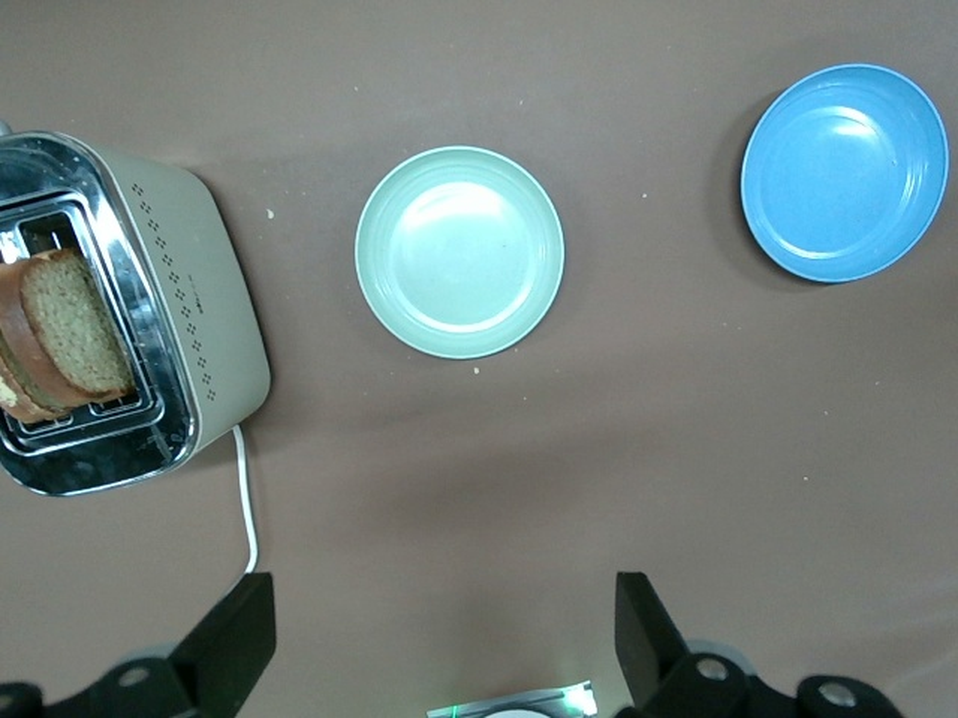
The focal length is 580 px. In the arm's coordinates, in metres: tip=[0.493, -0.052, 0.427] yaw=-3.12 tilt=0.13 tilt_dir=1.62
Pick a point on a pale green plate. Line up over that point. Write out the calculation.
Pale green plate: at (460, 253)
Where the gripper would land: (472, 334)
Error right in the image ≈ -0.010 m
Error up in the image ≈ 0.079 m
Image right, in the arm's axes = (cos(yaw), sin(yaw)) = (cos(-3.12), sin(-3.12)) = (-1.000, -0.022)
Image up, in the arm's axes = (-sin(yaw), cos(yaw)) = (0.022, -1.000)
Move = error right * image right + error up * image up = -0.010 * (-1.000, -0.022) + 0.079 * (0.022, -1.000) = (0.012, -0.079) m
Target = tip + move = (0.493, -0.052) + (0.012, -0.079) = (0.505, -0.131) m
Distance to move = sqrt(0.012^2 + (-0.079)^2) = 0.080 m
Lined up before the move (within 0.02 m)? 0.080 >= 0.02, so no
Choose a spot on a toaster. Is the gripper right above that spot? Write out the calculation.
Toaster: at (144, 223)
Where the gripper would land: (472, 334)
Error right in the image ≈ -0.230 m
Error up in the image ≈ 0.109 m
Image right, in the arm's axes = (cos(yaw), sin(yaw)) = (cos(-3.12), sin(-3.12)) = (-1.000, -0.022)
Image up, in the arm's axes = (-sin(yaw), cos(yaw)) = (0.022, -1.000)
Move = error right * image right + error up * image up = -0.230 * (-1.000, -0.022) + 0.109 * (0.022, -1.000) = (0.232, -0.104) m
Target = tip + move = (0.493, -0.052) + (0.232, -0.104) = (0.725, -0.156) m
Distance to move = sqrt(0.232^2 + (-0.104)^2) = 0.254 m
Lined up (within 0.02 m)? 0.254 >= 0.02, so no
